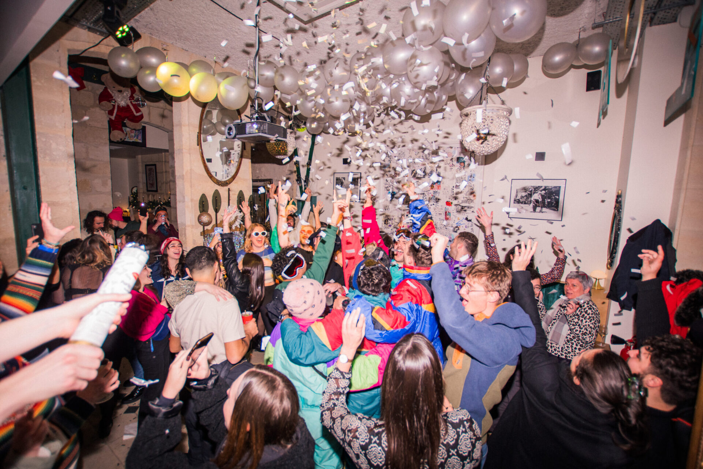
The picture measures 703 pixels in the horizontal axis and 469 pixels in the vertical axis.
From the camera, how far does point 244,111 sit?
452 cm

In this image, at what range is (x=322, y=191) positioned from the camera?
229 inches

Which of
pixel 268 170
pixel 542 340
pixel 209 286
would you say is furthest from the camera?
pixel 268 170

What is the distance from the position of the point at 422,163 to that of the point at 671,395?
4077mm

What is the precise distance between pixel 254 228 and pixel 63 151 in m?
2.12

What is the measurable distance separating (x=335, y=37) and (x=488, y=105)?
199 cm

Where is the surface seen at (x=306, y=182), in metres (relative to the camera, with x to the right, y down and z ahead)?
(-0.93, -1.09, 5.98)

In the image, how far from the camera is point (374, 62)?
3.06 m

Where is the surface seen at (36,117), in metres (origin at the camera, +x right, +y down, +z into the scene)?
(-3.03, -1.12, 2.76)

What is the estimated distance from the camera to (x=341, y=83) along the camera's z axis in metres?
3.42

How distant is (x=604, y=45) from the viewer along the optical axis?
283 cm

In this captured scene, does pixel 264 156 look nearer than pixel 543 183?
No

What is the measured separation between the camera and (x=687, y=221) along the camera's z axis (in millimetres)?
2441

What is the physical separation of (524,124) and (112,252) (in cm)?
574

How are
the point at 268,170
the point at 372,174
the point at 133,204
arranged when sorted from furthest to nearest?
the point at 133,204
the point at 268,170
the point at 372,174

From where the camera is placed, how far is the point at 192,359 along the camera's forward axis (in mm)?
1121

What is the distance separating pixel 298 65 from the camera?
4.27 meters

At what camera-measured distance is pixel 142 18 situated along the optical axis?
3131mm

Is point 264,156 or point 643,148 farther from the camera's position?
point 264,156

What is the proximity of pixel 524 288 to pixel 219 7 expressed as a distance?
366 cm

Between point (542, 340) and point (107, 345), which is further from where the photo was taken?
point (107, 345)

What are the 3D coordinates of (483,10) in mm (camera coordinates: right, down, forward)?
(944, -1606, 2059)

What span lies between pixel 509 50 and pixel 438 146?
1.44m
